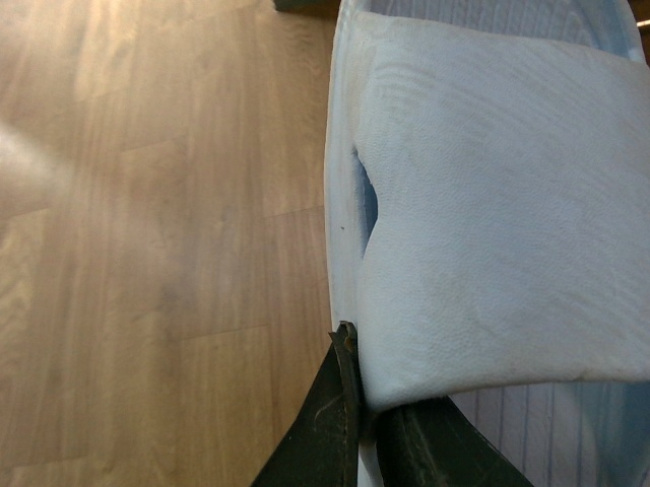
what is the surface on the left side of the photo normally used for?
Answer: it's a floor, so it's for walking on and putting furniture on.
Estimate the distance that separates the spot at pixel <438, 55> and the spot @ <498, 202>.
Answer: approximately 0.037 meters
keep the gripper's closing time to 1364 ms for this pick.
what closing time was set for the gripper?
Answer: the closing time was set to 1364 ms.
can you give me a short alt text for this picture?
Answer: a dark gripper at the edge of a pale bluish-white item with a smooth, broad band, above a wood-look floor.
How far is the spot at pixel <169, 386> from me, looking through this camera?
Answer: approximately 0.464 meters
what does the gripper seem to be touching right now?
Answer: its dark fingers are at the edge of the pale, leathery-looking piece.
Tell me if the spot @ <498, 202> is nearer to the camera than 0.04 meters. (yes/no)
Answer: no
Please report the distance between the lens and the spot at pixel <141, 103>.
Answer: approximately 0.626 meters
